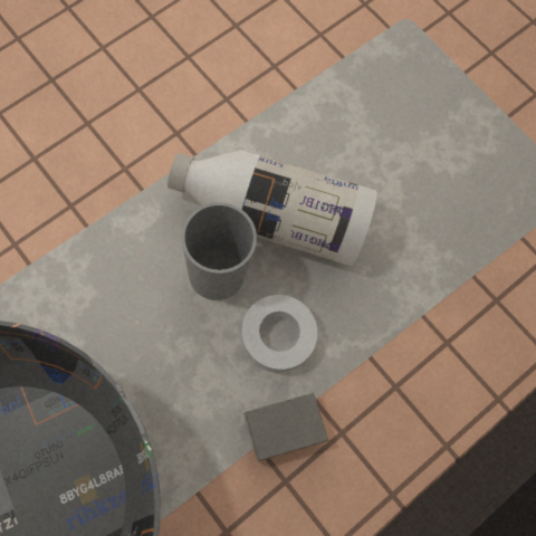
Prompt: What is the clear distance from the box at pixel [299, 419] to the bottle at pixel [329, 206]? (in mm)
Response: 104

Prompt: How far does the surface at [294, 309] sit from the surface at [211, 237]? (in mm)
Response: 87

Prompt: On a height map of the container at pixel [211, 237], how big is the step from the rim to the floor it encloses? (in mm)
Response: 85

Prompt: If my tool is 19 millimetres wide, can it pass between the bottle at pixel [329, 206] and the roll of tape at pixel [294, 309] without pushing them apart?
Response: yes

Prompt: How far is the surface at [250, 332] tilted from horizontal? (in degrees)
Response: 0

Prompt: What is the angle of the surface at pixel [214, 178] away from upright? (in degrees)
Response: 56

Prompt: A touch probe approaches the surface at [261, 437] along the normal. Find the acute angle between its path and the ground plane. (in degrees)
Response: 90

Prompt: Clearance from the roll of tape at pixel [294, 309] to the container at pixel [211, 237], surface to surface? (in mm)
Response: 18

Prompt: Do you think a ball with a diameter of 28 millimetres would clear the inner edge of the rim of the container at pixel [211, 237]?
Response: yes

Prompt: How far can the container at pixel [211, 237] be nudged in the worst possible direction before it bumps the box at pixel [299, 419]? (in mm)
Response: 91

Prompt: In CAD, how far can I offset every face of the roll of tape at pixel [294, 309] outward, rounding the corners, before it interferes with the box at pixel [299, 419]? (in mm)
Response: 22

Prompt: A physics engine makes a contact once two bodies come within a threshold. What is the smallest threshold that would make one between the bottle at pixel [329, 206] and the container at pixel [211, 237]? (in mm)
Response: 7

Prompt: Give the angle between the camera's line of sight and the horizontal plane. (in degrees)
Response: 72

